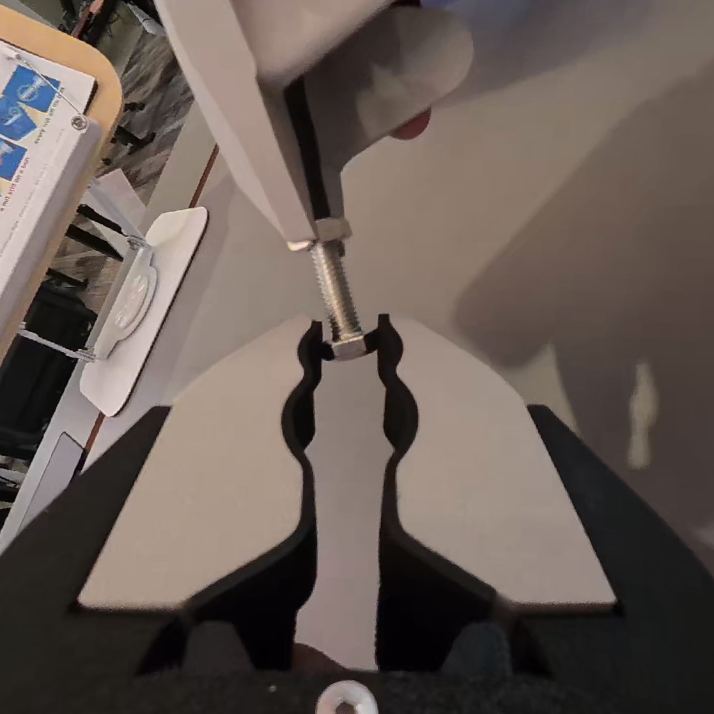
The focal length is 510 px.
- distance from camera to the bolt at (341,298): 12.3 cm
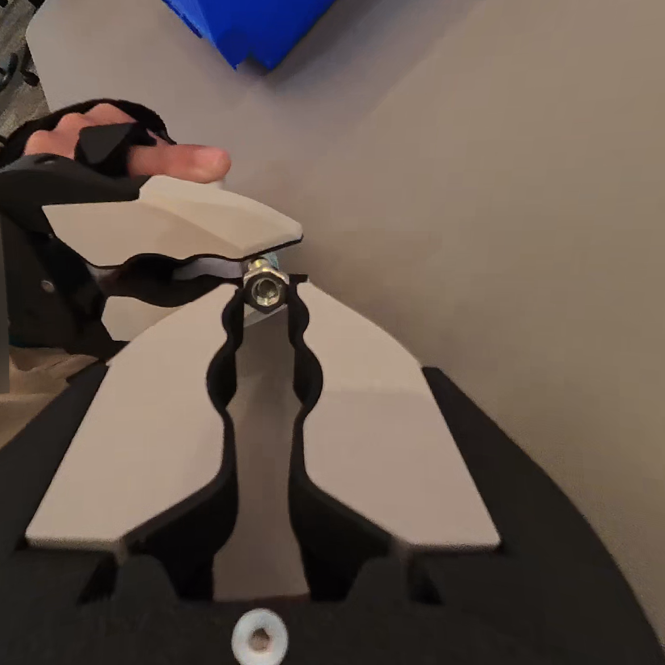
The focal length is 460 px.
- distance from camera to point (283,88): 31.4 cm
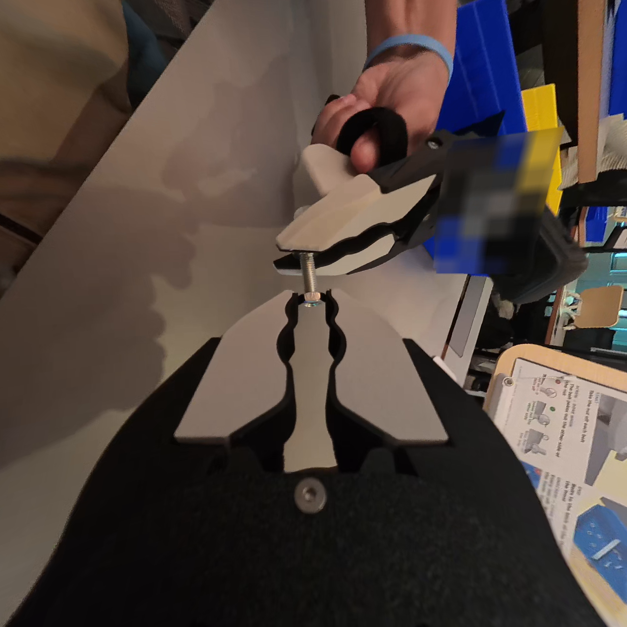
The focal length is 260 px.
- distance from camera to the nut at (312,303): 14.3 cm
